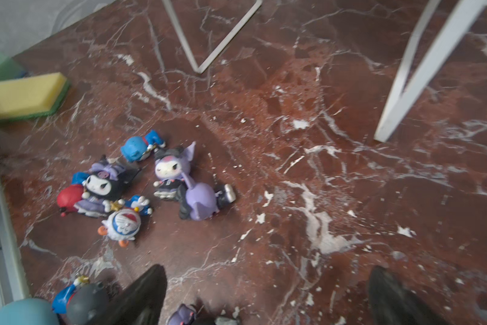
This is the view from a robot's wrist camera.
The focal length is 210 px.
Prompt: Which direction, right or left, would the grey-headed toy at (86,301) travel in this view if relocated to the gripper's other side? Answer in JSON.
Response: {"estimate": "right"}

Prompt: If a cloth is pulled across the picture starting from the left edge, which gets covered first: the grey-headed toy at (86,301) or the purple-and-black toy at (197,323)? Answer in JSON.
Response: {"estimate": "the grey-headed toy"}

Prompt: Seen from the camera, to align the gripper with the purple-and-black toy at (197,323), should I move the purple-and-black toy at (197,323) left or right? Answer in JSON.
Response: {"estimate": "right"}

